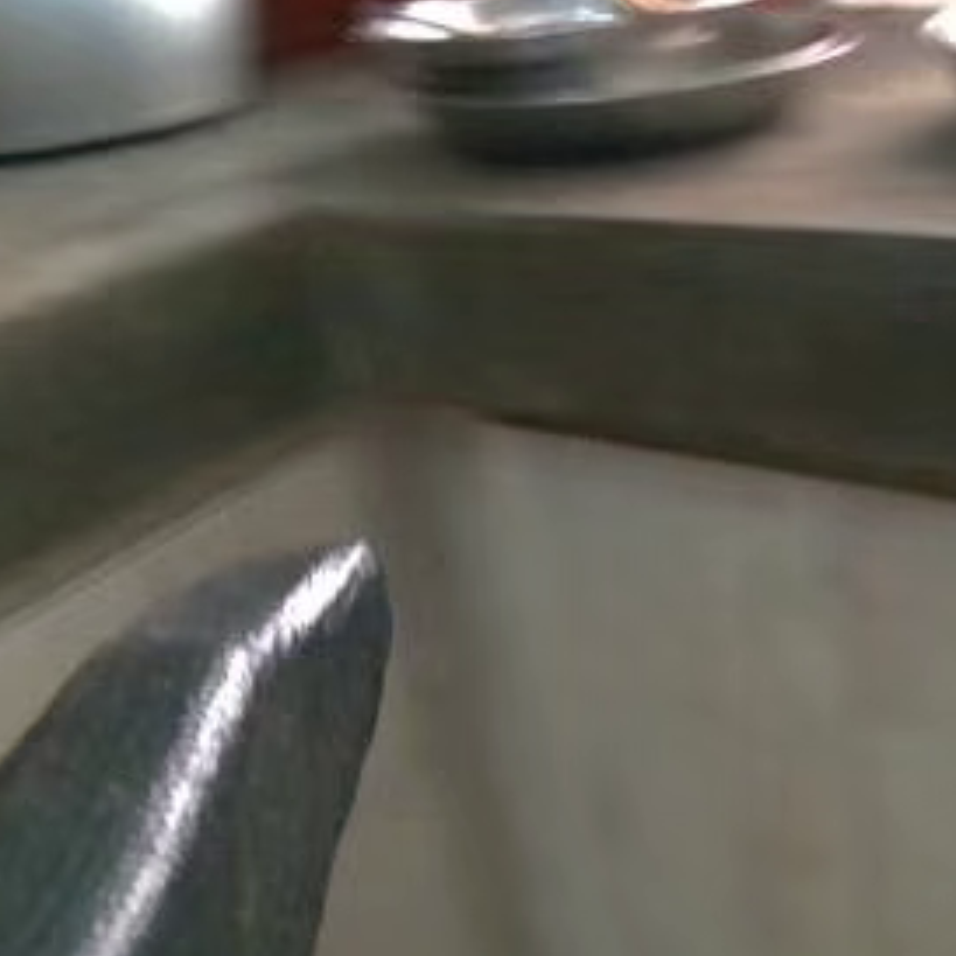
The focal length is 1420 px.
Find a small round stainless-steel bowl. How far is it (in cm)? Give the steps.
Location: (548, 36)
Edges: (374, 49), (760, 9)
Span in the image = sqrt((760 - 374)^2 + (49 - 9)^2) = 388 px
Physical span ≈ 15.0 cm
Distance = focal length * physical span / span in the image = 1420 * 15.0 / 388 = 54.9 cm
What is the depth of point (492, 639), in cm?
59.9
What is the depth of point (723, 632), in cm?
53.5
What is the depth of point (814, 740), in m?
0.539
